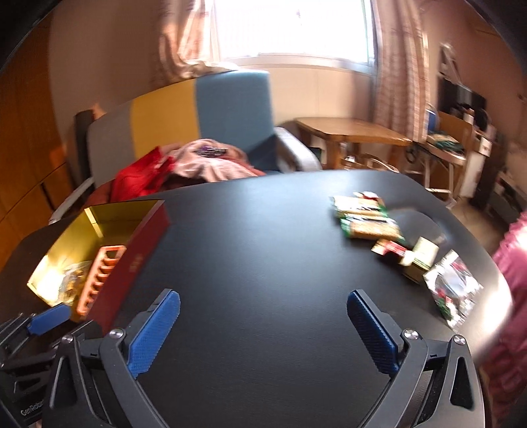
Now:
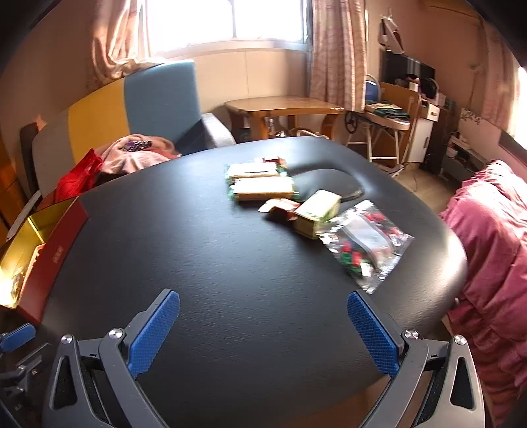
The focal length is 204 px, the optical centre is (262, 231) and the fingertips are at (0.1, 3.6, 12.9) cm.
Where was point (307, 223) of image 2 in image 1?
[417, 270]
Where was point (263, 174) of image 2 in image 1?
[370, 213]
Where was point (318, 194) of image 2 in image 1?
[421, 242]
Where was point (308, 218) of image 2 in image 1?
[420, 266]
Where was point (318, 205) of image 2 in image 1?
[424, 254]
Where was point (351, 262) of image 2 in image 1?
[445, 306]
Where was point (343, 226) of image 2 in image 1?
[440, 274]
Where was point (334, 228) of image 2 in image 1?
[435, 276]
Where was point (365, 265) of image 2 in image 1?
[453, 309]
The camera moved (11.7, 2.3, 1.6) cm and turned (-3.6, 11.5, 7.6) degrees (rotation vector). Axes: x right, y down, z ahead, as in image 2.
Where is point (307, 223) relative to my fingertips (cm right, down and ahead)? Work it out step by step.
In image 1: (417, 270)
Lens distortion: too large to triangulate
Depth by eye ≈ 24.2 cm
Right of the camera = (x - centre x) · depth / focal length = (307 - 262) · 24.2 / 204 = 5.3 cm
Down from the camera = (y - centre y) · depth / focal length = (223 - 231) · 24.2 / 204 = -0.9 cm
From the fingertips = (right, down, depth) - fingertips = (5.3, -0.9, 24.2) - (0.1, 3.6, 12.9) = (5.2, -4.5, 11.3) cm
Would closing now pinch that exact spot? no
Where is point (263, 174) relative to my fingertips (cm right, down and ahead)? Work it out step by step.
In image 1: (370, 213)
Lens distortion: too large to triangulate
Depth by eye ≈ 34.6 cm
Right of the camera ≈ 0.1 cm
Down from the camera ≈ -9.9 cm
From the fingertips = (right, down, depth) - fingertips = (0.1, -9.9, 34.6) - (0.1, 3.6, 12.9) = (0.0, -13.5, 21.7) cm
Would closing now pinch that exact spot? no
